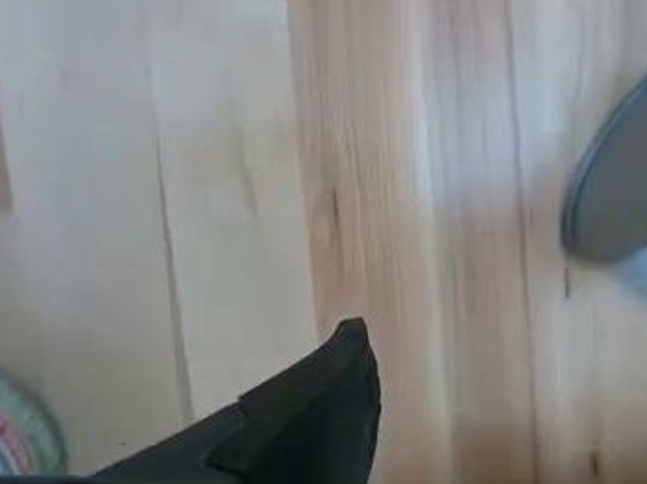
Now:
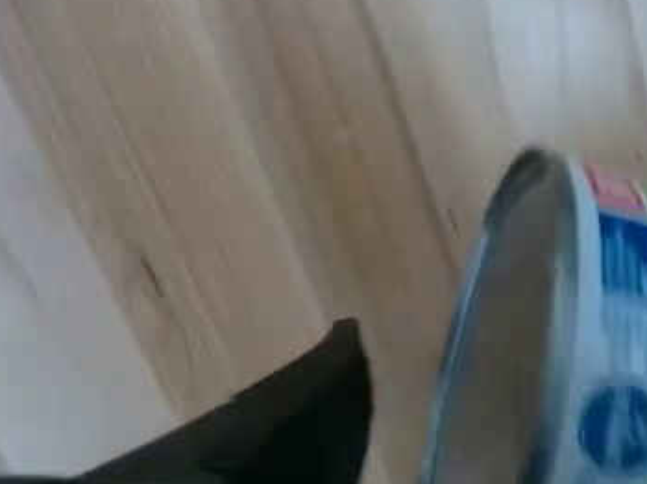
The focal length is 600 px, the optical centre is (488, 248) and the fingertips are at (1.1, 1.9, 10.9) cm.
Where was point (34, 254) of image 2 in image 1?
[266, 175]
